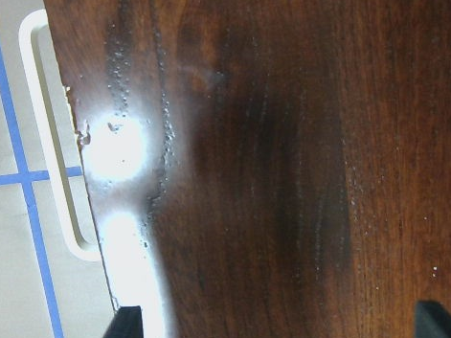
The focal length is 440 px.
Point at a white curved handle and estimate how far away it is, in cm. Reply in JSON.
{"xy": [69, 233], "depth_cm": 30.6}
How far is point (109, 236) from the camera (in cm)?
25.5
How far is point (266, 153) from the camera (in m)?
0.250
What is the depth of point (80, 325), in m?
0.493
